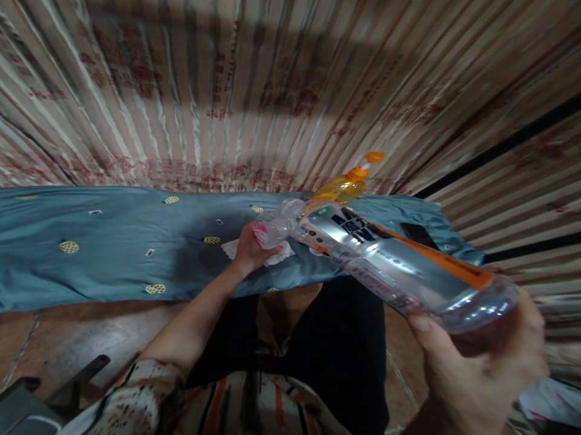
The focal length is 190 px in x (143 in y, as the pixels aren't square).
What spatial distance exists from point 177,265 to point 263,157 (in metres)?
0.872

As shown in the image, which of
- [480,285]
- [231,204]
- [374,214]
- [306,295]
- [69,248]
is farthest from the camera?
[306,295]

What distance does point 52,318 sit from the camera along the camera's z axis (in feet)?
1.607

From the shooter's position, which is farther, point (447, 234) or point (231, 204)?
point (447, 234)

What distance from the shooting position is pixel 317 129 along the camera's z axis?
36.07 inches

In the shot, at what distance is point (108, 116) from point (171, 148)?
0.267m

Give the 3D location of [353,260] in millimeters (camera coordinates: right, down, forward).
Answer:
(62, 59, 218)

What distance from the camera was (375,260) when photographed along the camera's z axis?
204 mm

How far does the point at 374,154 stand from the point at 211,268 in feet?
1.432

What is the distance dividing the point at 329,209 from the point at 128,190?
0.530 meters

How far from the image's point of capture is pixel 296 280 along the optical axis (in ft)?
1.456

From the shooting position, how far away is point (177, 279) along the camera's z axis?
35.0 cm

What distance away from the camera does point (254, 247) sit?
367mm

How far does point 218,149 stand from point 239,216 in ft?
2.115

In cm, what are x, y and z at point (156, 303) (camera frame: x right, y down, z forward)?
(-52.7, 45.9, 65.9)

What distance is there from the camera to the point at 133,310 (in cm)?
59.8

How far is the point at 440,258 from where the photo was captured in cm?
20.1

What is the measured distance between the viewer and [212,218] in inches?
19.19

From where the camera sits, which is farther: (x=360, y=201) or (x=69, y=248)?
(x=360, y=201)

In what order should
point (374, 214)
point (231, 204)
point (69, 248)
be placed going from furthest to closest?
point (374, 214) → point (231, 204) → point (69, 248)

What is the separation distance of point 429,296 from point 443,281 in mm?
19

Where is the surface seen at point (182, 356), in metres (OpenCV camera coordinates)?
(-0.135, 0.235, 0.214)
